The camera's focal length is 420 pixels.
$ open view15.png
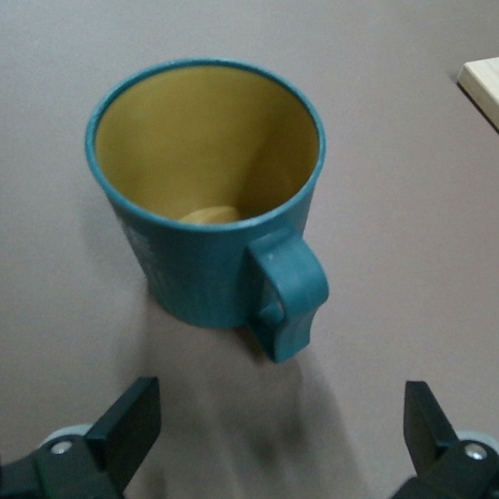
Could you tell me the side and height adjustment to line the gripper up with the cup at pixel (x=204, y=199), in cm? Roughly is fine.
Left 5 cm / up 8 cm.
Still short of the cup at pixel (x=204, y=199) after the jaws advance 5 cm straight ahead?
Yes.
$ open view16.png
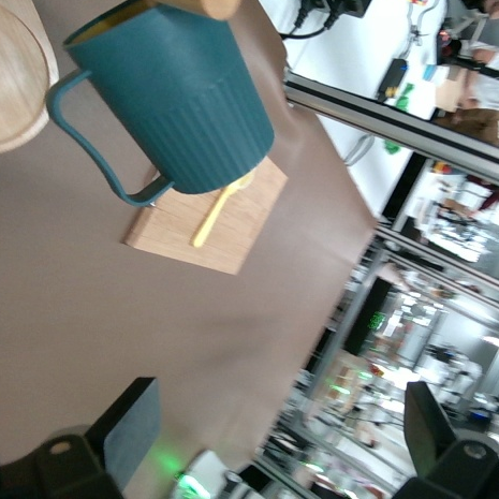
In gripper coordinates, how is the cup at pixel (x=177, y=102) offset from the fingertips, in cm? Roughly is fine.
Left 6 cm / up 13 cm / forward 5 cm.
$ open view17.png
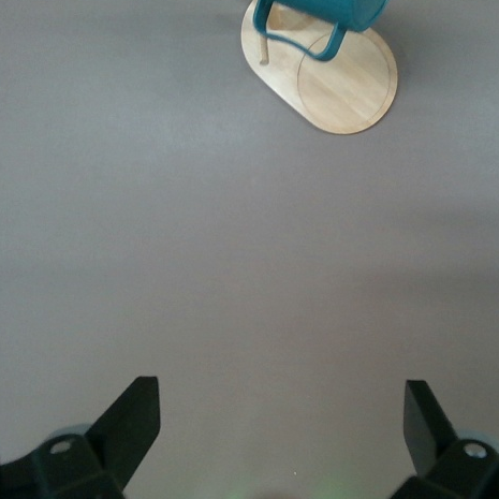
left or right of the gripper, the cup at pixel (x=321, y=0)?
Right.
